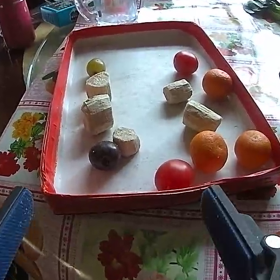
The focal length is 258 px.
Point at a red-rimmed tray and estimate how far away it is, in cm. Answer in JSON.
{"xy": [52, 138], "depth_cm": 23.7}
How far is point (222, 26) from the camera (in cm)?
44.6
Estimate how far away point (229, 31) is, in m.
0.43
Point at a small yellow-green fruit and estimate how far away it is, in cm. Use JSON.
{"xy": [96, 64], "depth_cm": 32.9}
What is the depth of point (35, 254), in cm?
19.7
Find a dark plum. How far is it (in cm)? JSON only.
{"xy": [104, 155], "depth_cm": 21.8}
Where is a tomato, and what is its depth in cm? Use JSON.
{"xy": [174, 175], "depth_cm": 19.0}
